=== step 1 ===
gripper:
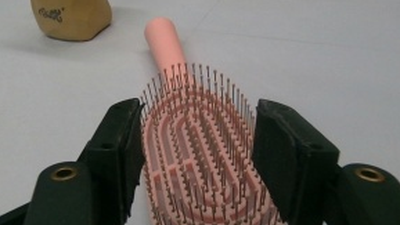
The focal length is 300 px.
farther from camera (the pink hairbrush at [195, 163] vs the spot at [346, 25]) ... the spot at [346, 25]
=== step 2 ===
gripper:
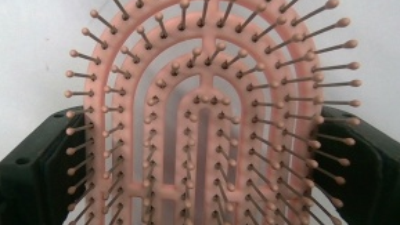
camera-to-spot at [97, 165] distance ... 7.9 centimeters
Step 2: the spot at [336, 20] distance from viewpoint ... 14.5 centimeters
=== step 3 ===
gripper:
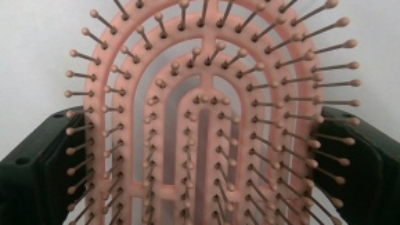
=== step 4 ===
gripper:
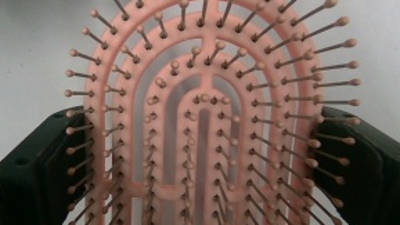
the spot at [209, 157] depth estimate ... 8.4 centimeters
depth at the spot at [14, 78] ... 12.8 centimeters
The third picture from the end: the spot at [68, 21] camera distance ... 13.6 centimeters
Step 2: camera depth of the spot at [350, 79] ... 14.2 centimeters
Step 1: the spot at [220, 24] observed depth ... 32.7 centimeters
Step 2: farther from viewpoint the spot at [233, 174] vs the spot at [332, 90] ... the spot at [332, 90]
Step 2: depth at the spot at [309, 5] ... 14.6 centimeters
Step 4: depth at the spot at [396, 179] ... 6.6 centimeters
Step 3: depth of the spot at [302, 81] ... 8.1 centimeters
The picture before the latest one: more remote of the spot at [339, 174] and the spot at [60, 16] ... the spot at [60, 16]
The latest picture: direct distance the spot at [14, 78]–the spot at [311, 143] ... 12.4 centimeters
